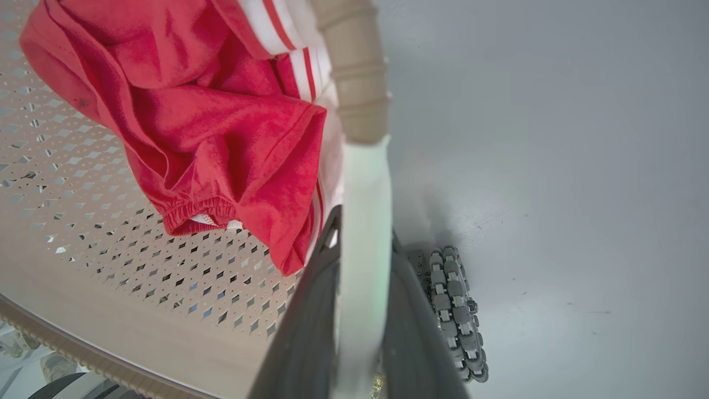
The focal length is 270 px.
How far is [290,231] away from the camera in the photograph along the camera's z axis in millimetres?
172

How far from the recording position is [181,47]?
152 millimetres

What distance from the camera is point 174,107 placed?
172 millimetres

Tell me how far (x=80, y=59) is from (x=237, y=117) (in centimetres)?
10.0

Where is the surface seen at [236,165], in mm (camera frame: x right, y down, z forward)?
(-75, -21, 178)

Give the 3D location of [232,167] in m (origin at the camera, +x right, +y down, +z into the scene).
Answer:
(-0.078, -0.020, 0.179)

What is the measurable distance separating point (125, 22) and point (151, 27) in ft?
0.058

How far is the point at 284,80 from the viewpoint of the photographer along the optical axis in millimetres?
171

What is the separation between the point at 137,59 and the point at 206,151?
6.7 cm

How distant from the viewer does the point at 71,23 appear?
15.0cm

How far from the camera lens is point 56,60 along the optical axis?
0.172m

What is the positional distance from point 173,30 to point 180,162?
82mm

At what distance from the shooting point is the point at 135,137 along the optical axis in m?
0.179

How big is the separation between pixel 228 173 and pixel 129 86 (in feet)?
0.270

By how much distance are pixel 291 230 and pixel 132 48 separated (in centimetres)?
14.5

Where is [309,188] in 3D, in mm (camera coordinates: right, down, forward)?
(-26, -6, 171)

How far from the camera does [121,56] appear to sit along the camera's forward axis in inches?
6.28

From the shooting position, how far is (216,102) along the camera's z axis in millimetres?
168
